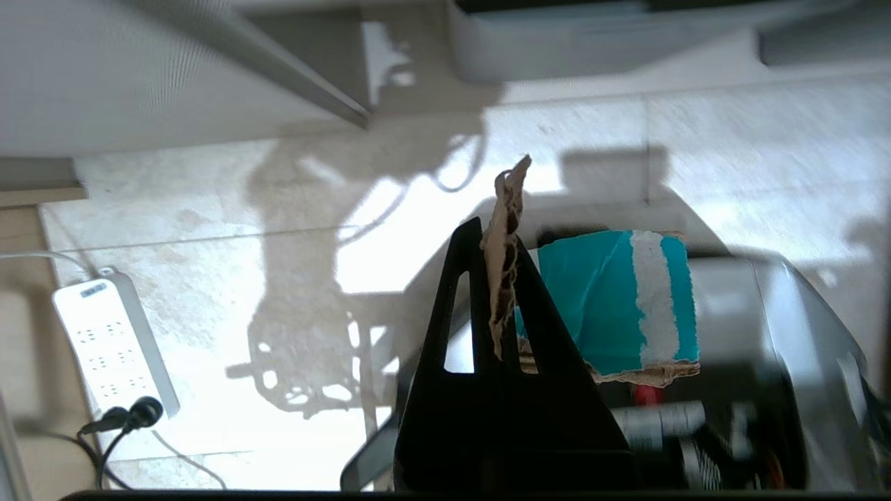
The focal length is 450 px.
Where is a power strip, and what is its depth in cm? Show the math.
Pixel: (125, 374)
Endpoints: (79, 364), (153, 336)
Apparent span = sqrt((153 - 79)^2 + (364 - 336)^2) = 79 px
Real span ≈ 11.4 cm
Depth = focal length * real span / apparent span = 450 * 11.4 / 79 = 64.9 cm
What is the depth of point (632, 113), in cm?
62.3
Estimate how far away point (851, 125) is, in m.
0.638
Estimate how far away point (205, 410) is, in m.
0.753
